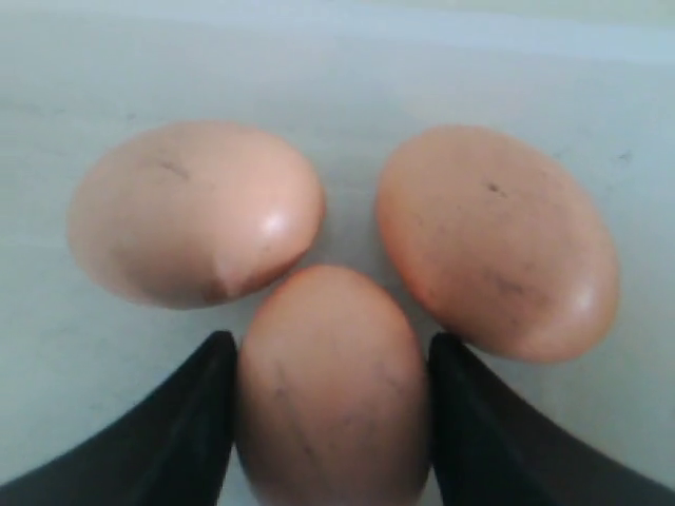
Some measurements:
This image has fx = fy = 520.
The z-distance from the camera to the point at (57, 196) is 0.148m.
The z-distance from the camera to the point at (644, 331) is 0.135m.
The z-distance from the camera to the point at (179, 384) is 0.091m.
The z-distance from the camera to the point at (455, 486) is 0.098m.
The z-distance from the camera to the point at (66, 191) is 0.148m.
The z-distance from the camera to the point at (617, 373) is 0.134m.
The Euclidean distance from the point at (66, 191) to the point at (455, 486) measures 0.125m.
